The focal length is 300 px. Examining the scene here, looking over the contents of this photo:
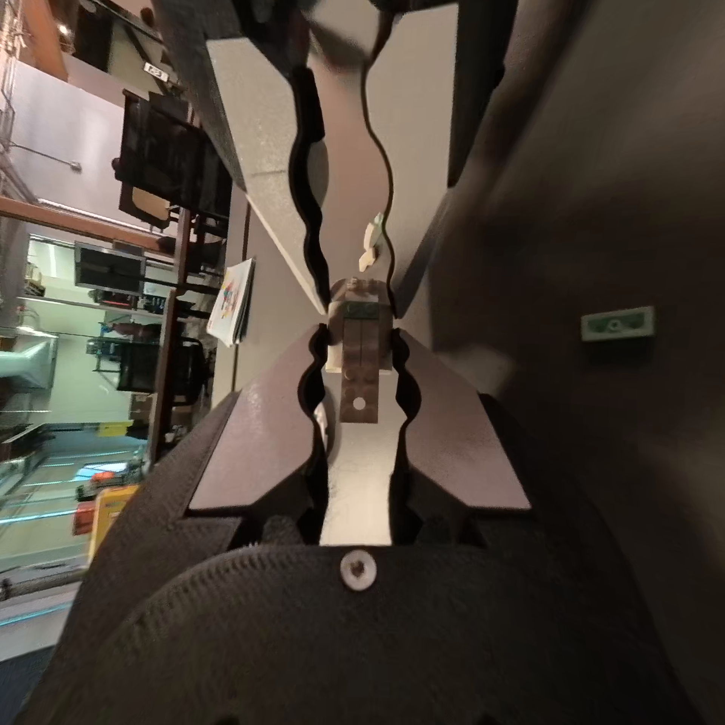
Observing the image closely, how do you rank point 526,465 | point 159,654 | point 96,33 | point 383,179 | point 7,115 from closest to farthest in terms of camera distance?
point 159,654
point 526,465
point 383,179
point 7,115
point 96,33

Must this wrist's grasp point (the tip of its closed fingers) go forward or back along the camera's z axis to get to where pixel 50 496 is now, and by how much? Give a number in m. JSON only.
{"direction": "forward", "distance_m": 4.848}

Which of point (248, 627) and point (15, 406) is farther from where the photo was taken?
point (15, 406)

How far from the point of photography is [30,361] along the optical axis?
16.031 feet

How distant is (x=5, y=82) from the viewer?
167.73 inches

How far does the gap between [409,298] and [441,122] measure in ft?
0.216

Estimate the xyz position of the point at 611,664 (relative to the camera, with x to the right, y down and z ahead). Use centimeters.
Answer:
(3.3, 4.1, 4.1)

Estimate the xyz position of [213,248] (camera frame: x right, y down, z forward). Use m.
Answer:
(-2.298, -1.761, 4.705)

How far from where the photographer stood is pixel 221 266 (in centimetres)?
452.3

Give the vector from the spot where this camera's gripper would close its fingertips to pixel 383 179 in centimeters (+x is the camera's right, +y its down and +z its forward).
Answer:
(1.3, -10.3, 4.5)

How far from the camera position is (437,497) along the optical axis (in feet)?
0.219

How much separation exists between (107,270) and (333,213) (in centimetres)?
204.8

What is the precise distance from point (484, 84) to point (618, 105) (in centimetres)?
5.0

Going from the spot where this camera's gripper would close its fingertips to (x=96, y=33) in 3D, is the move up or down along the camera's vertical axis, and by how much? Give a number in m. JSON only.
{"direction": "up", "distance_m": 5.170}

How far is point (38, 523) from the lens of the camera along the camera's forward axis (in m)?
4.621

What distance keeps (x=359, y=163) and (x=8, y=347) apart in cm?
721.0

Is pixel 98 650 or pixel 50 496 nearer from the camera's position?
pixel 98 650

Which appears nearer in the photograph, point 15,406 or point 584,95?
point 584,95

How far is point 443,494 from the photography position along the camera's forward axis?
0.066 meters

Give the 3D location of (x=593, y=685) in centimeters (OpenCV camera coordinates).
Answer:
(3.0, 4.2, 3.9)

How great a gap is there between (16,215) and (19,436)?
136.63 inches

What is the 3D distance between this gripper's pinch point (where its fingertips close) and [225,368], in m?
0.447

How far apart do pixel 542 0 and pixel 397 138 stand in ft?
0.325

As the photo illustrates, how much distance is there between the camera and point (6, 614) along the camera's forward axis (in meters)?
3.371

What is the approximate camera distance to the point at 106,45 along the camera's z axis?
4.868 metres

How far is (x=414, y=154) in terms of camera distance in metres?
0.096

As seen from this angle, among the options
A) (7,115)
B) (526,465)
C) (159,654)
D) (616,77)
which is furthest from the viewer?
(7,115)
